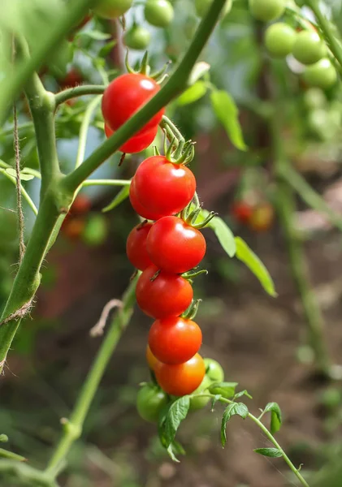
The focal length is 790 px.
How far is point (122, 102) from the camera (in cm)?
36.5
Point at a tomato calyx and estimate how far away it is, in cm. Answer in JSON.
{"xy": [147, 69], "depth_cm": 38.9}
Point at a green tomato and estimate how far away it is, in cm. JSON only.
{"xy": [150, 402], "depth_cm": 46.5}
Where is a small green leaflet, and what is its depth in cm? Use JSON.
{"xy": [255, 265], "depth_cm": 50.2}
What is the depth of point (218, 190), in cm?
133.2
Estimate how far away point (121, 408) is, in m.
0.906
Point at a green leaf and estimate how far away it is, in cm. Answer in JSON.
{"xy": [228, 117], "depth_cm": 57.0}
